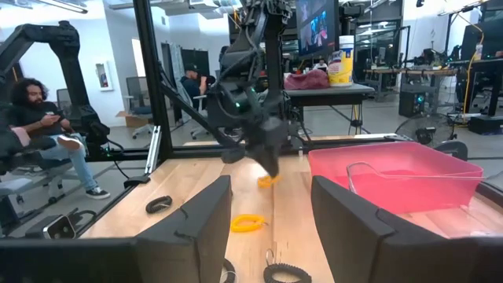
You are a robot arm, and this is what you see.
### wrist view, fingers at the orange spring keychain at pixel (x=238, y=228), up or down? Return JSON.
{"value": "down"}

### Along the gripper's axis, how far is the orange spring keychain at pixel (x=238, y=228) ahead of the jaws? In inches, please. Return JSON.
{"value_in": 9.8}

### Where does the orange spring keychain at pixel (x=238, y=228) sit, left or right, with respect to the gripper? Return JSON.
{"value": "left"}

